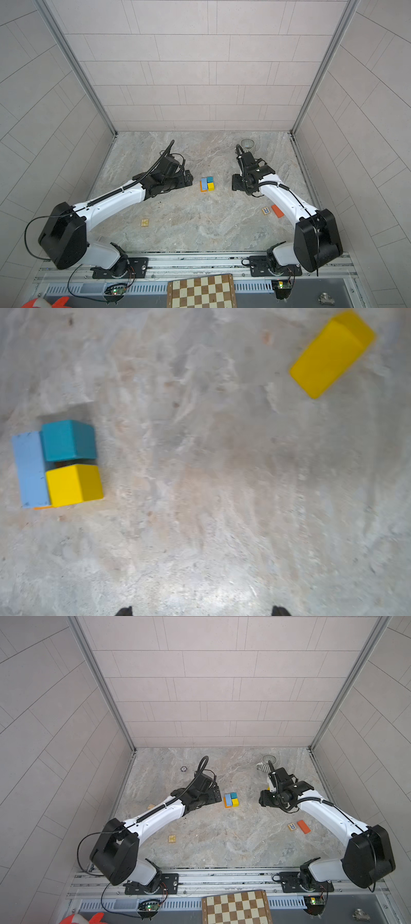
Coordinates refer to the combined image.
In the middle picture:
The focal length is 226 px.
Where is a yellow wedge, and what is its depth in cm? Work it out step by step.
Pixel: (330, 353)
Opposite edges: (315, 337), (347, 369)
Apparent span = sqrt((347 - 315)^2 + (369 - 337)^2) = 45 px
Physical span ≈ 2.9 cm
Distance = focal length * physical span / apparent span = 226 * 2.9 / 45 = 14.6 cm
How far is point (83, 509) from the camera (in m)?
0.22
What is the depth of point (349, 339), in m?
0.14
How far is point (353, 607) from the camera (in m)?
0.18
